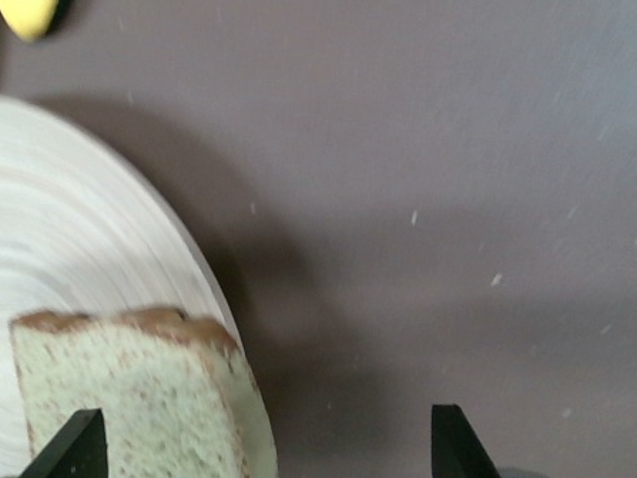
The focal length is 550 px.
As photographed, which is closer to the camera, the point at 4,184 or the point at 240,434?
the point at 240,434

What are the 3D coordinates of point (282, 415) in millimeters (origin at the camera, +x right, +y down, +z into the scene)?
(-17, 84, 265)

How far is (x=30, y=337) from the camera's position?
0.241 meters

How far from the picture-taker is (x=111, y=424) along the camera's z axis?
0.226 metres

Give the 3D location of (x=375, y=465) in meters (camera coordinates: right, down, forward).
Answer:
(0.026, 0.103, 0.256)

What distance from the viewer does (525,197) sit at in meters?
0.227

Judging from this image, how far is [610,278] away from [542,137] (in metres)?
0.063

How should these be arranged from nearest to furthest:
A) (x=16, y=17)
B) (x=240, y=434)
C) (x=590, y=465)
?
1. (x=240, y=434)
2. (x=590, y=465)
3. (x=16, y=17)

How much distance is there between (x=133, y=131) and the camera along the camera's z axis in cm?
27.1

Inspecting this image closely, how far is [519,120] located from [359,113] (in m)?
0.066

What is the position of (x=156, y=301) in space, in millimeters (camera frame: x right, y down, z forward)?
(-76, 29, 256)

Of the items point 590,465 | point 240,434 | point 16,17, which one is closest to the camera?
point 240,434

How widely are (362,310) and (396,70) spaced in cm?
10.6

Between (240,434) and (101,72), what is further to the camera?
(101,72)

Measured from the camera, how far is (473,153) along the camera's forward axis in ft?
0.754

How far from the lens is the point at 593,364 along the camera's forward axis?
0.747 ft

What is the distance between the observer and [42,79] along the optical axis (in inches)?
11.07

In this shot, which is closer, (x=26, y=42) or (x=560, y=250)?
(x=560, y=250)

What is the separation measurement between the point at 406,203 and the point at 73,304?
6.99 inches

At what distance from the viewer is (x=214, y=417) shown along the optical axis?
210mm

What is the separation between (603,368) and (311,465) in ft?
0.446

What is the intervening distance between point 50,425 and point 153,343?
0.231 feet

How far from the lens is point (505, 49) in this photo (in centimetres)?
22.2
